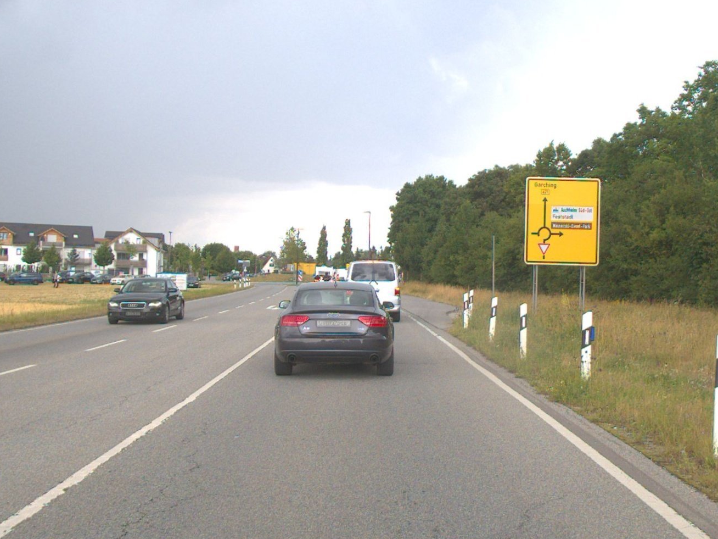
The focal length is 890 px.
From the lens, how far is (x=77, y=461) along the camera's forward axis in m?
7.33

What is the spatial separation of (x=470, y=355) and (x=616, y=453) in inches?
387

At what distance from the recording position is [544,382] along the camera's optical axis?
1231 cm

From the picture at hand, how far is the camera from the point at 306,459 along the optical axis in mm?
7382

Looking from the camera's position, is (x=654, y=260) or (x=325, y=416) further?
(x=654, y=260)

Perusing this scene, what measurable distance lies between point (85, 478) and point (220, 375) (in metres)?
6.81

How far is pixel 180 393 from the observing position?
11.7 metres

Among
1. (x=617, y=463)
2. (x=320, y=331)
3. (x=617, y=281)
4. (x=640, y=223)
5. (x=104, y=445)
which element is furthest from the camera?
(x=617, y=281)

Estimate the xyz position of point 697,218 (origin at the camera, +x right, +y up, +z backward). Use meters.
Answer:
(13.11, 1.85, -33.66)

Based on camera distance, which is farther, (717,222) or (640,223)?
(640,223)

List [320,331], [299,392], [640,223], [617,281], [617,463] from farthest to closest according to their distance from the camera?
[617,281]
[640,223]
[320,331]
[299,392]
[617,463]

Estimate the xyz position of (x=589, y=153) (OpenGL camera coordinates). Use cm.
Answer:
(2014, 964, -7652)

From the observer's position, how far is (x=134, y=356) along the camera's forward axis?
55.9ft

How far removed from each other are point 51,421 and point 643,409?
649 centimetres

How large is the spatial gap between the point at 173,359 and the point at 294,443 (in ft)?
28.8

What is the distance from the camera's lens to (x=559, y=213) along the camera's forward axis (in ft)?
102

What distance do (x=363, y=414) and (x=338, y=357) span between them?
286 cm

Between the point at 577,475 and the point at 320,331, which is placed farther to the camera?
the point at 320,331

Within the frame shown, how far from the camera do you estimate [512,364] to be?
14.5m

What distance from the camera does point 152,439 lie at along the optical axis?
8.33m

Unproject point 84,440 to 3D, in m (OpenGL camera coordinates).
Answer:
(-2.54, -1.51, -8.39)

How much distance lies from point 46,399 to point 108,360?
519cm

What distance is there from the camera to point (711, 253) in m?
32.5
